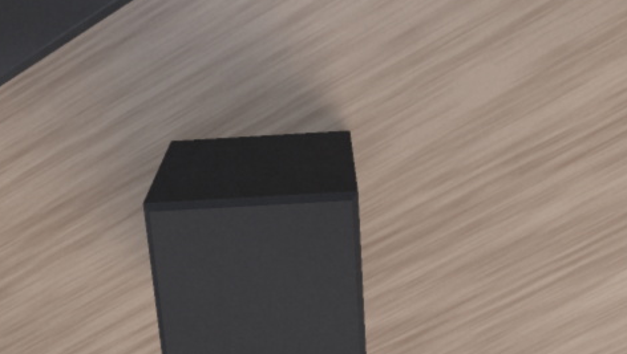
[request] Is the block @ 258,261 nearer to the camera than pixel 472,218, or the other way round?
[reply] The block @ 258,261.
[request] I want to know how far pixel 181,298 is from the camera. Round it.
[reply] 15 centimeters.
[request] Work out which of pixel 225,235 and pixel 558,153 is closer to the camera.
[reply] Pixel 225,235.
[request] Given pixel 348,255 and pixel 528,49, return the one closer to the camera.
[reply] Pixel 348,255.
[request] Roughly how far is pixel 348,255 from pixel 558,153 in the actual scene? Round it.
[reply] 5 centimeters.
[request] Tell me how far into the scene pixel 607,196 sits, measured from the camera. Round it.
[reply] 19 centimeters.
